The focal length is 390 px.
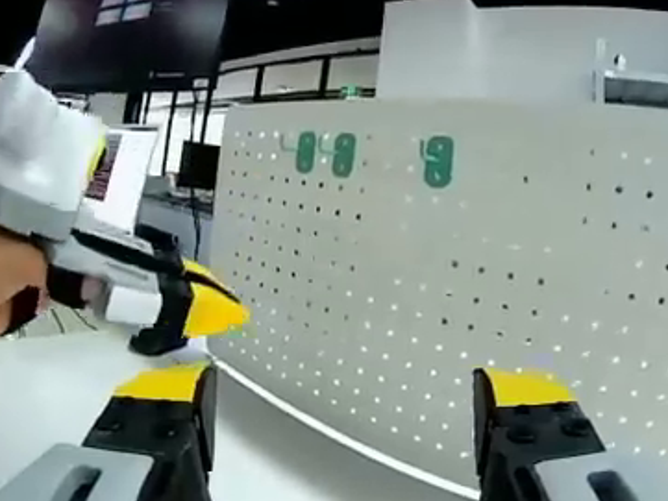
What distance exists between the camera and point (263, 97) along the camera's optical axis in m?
4.52

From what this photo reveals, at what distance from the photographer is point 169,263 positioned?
0.24 metres

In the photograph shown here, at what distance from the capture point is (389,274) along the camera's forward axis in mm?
361

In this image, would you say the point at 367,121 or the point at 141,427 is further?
the point at 367,121

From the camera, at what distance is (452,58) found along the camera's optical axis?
263.6 cm

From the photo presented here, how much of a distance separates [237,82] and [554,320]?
5.21m

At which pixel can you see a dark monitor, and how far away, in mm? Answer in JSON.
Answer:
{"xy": [136, 6], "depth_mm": 597}

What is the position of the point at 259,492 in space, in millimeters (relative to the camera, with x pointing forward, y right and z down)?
(314, -68, 232)

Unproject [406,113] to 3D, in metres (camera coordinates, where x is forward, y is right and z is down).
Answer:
(0.335, 0.066, -0.123)

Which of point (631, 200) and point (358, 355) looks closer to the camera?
point (631, 200)

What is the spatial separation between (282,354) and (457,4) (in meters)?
3.10

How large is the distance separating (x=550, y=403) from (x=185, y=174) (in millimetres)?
2965

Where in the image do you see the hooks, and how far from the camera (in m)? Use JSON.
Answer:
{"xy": [343, 156], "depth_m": 0.382}

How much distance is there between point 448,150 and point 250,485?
1.175ft

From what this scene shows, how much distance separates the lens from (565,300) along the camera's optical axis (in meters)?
0.27

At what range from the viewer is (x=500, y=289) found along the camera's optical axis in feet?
0.97

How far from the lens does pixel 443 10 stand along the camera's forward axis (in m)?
2.62

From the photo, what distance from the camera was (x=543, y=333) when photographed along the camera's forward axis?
0.911 ft

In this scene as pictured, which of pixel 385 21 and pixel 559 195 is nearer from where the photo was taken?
pixel 559 195
